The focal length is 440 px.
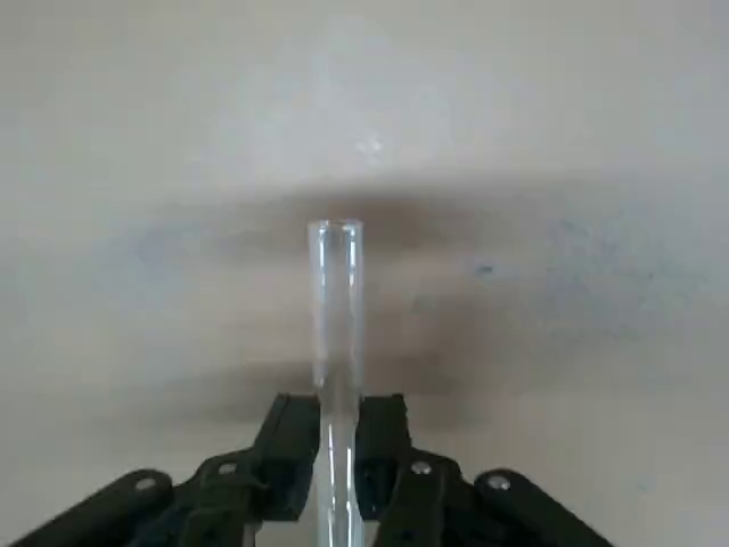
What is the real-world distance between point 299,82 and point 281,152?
0.094 feet

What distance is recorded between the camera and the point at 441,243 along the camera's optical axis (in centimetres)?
19.3

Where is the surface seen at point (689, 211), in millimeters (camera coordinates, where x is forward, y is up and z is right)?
(189, 29, 139)

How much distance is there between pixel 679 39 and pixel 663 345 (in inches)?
5.12

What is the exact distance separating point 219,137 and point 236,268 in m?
0.056

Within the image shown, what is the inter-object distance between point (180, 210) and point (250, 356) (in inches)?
2.85

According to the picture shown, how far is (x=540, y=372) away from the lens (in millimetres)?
205

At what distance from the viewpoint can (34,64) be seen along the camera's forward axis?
7.07 inches

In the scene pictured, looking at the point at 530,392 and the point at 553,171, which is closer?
the point at 553,171

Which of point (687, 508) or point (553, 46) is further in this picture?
point (687, 508)

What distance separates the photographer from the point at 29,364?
0.207 metres

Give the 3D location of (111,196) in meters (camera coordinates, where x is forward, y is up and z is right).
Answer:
(0.190, 0.036, -0.112)

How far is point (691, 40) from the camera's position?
0.175 m

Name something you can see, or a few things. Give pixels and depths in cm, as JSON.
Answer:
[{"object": "thermometer", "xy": [338, 343], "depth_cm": 20.1}, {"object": "brown table", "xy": [547, 137], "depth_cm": 18.3}]

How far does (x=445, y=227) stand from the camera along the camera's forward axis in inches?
7.54

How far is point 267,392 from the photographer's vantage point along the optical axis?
0.208 meters

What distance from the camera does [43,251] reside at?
0.642 feet
